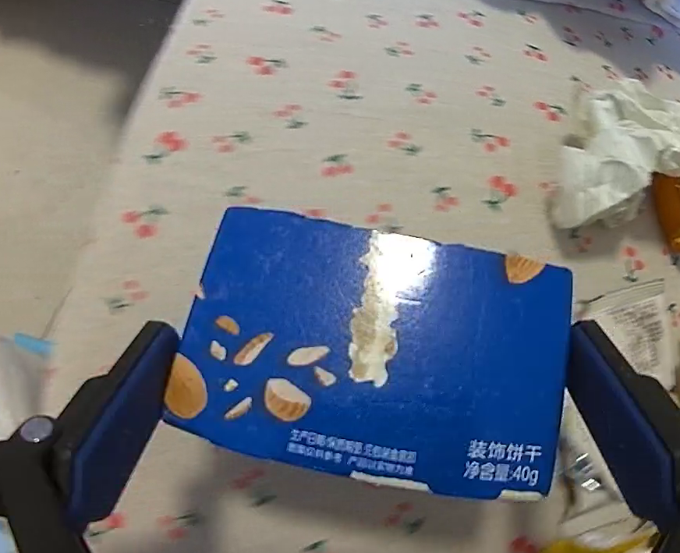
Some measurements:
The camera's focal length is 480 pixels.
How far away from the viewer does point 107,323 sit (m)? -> I'd estimate 0.171 m.
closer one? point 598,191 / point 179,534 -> Point 179,534 sits closer.
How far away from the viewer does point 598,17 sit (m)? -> Depth: 0.265 m.
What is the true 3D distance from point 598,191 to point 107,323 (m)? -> It's about 0.203 m.
